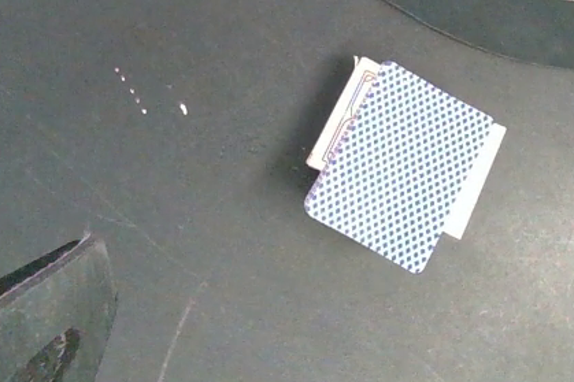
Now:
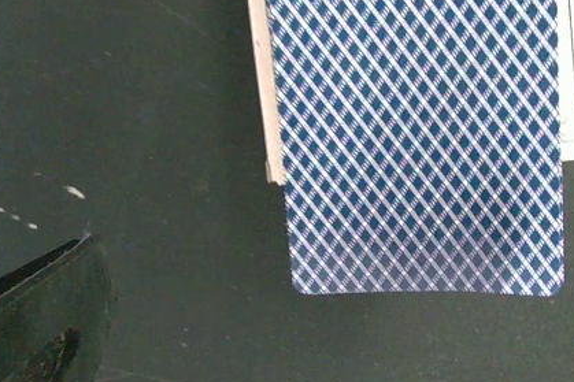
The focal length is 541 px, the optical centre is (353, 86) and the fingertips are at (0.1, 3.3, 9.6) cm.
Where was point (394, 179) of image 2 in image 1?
[373, 197]
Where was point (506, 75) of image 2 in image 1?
[441, 181]
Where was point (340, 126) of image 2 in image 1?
[364, 162]
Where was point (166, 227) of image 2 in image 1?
[218, 159]
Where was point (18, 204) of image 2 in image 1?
[145, 95]
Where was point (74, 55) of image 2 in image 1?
[236, 46]
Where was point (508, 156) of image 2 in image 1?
[424, 214]
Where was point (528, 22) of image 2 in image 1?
[460, 165]
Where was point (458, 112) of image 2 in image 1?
[414, 184]
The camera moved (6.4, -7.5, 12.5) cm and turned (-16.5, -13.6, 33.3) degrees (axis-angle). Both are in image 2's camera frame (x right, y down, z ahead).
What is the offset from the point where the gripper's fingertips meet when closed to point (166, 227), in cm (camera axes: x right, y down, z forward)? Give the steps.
Match in image 1: (218, 159)
Lens distortion: small
With the camera's turn undone = (218, 159) rotated by (16.5, 13.6, -33.3) degrees = (360, 34)
Disparity in x = 360 - 166 = 194 px
Pixels from centre = 360 - 353 = 7 px
Depth = (focal length · move right - pixels from centre · move ahead) / disparity = (541 · 6.4 - 7 · 12.5) / 194 = (3462.4 - 87.5) / 194 = 3374.9 / 194 = 17.4 cm
Right of the camera = (x - centre x) · depth / focal length = (166 - 353) · 17.4 / 541 = -6.0 cm
Down from the camera = (y - centre y) · depth / focal length = (227 - 86) · 17.4 / 541 = 4.5 cm
Offset = (right, down, depth) - fingertips = (-6.0, 4.5, 17.4) - (0.1, 3.3, 9.6) = (-6.1, 1.2, 7.8) cm
Would closing now pinch that exact spot? no
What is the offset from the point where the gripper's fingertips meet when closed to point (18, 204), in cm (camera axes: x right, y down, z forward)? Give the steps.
Match in image 1: (145, 95)
Lens distortion: small
With the camera's turn undone = (145, 95) rotated by (16.5, 13.6, -33.3) degrees = (269, 22)
Disparity in x = 269 - 18 = 251 px
Pixels from centre = 269 - 353 = -84 px
Depth = (focal length · move right - pixels from centre · move ahead) / disparity = (541 · 6.4 - (-84) · 12.5) / 251 = (3462.4 - (-1050)) / 251 = 4512.4 / 251 = 18.0 cm
Right of the camera ≈ -11.3 cm
Down from the camera ≈ 4.0 cm
Offset = (right, down, depth) - fingertips = (-11.3, 4.0, 18.0) - (0.1, 3.3, 9.6) = (-11.4, 0.7, 8.4) cm
Would closing now pinch that exact spot? no
